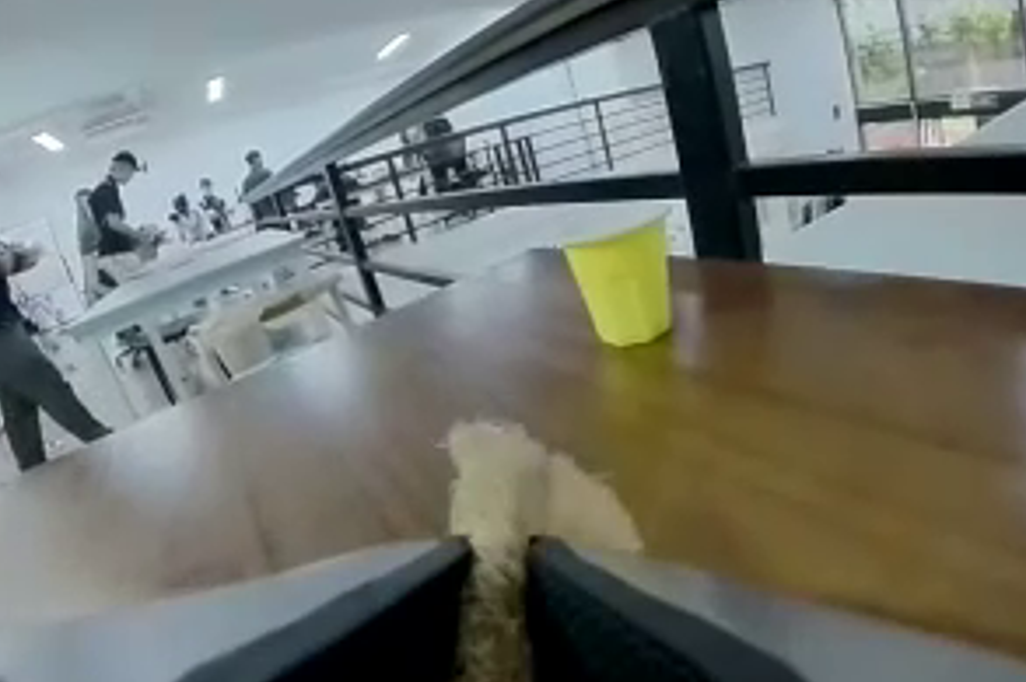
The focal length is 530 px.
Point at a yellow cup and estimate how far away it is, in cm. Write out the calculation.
Position in the image: (625, 267)
Endpoints: (586, 299), (666, 275)
Size in the image = sqrt((666 - 586)^2 + (299 - 275)^2) = 84 px
True size ≈ 5.1 cm
Depth = focal length * true size / size in the image = 530 * 5.1 / 84 = 32.2 cm
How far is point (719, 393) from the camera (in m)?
0.246
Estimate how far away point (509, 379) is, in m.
0.327
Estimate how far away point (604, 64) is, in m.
4.793
